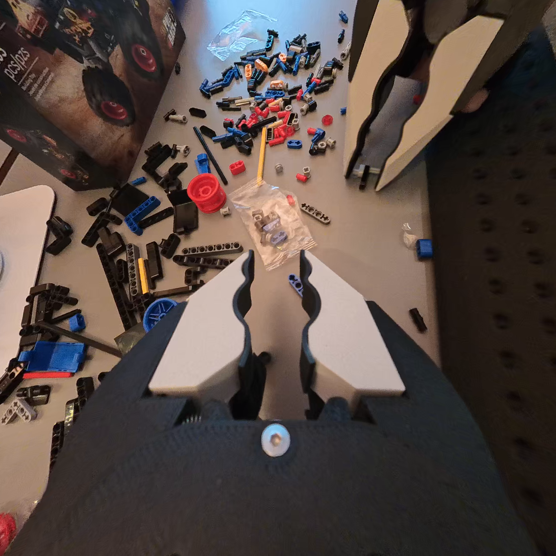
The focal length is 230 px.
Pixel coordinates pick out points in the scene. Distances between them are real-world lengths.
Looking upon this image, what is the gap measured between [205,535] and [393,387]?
0.05 metres

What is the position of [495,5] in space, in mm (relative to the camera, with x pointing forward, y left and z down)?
(117, -110, -137)

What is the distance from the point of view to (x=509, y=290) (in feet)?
0.47

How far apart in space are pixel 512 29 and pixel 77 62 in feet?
1.03

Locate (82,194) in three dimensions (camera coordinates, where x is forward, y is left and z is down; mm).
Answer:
(271, 227, -97)

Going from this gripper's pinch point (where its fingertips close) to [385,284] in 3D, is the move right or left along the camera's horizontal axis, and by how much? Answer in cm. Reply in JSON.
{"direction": "right", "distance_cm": 8.1}

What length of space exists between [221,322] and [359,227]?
15.4 centimetres

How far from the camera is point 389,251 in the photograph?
18.4 centimetres

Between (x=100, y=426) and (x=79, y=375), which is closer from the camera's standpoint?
(x=100, y=426)

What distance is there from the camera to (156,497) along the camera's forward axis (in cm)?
4.2

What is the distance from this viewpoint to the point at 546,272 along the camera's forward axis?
0.14m

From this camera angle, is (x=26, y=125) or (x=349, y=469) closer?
(x=349, y=469)

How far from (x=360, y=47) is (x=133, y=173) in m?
0.25

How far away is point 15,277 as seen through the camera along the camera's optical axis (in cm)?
24.2

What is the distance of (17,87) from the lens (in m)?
0.17

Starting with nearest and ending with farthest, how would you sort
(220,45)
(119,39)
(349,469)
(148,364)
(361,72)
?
(349,469) < (148,364) < (361,72) < (119,39) < (220,45)

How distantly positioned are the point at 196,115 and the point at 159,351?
303mm

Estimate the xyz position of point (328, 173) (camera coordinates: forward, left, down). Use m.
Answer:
(0.218, -0.048, -0.098)

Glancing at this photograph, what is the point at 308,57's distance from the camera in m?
0.27

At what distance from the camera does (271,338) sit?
17.9cm

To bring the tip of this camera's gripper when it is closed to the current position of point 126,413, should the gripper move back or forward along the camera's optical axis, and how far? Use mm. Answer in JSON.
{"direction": "back", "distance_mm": 94}

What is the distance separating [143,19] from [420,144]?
337 mm

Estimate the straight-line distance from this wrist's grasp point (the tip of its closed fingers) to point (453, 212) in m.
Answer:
0.13

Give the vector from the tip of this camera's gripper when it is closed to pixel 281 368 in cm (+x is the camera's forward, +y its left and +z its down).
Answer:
(1.9, -0.2, 8.2)

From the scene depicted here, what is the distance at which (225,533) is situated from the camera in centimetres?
3.8

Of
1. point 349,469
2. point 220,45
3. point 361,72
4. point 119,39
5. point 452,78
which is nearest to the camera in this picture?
point 349,469

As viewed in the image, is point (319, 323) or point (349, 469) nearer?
point (349, 469)
